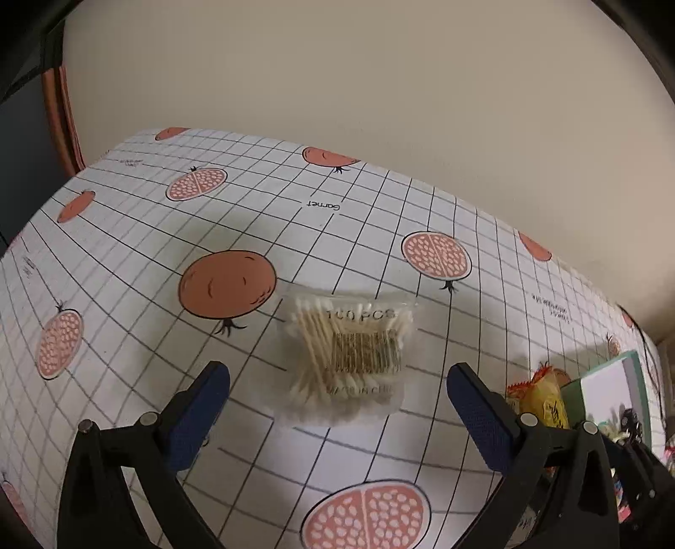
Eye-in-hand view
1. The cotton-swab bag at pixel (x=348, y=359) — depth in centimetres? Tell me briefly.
Roughly 12 cm.
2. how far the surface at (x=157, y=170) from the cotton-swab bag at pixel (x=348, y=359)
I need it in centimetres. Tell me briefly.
roughly 32 cm
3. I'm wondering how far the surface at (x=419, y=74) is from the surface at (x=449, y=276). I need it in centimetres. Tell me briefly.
Estimated: 25 cm.
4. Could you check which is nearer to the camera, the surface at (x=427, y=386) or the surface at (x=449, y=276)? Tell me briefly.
Looks like the surface at (x=427, y=386).
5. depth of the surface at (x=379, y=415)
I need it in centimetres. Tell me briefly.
13 cm.
